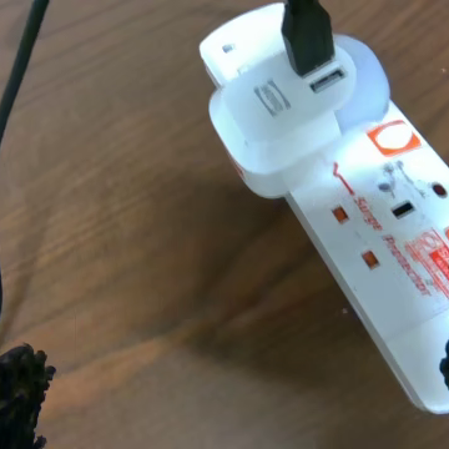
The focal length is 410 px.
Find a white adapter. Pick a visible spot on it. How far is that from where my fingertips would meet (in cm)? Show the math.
Where the fingertips would meet: pixel (228, 371), depth ≈ 9.5 cm
White adapter: pixel (328, 150), depth ≈ 15.9 cm
Ahead = object depth - fingertip depth = 15.9 - 9.5 = 6.4 cm
Right of the fingertips ≈ 3.9 cm
Down from the fingertips ≈ -6.3 cm
Distance = sqrt(ahead^2 + right^2 + down^2) = sqrt(6.4^2 + 3.9^2 + (-6.3)^2) = 9.8 cm
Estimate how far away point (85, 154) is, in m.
0.242
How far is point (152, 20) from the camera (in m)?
0.271
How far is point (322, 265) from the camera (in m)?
0.189
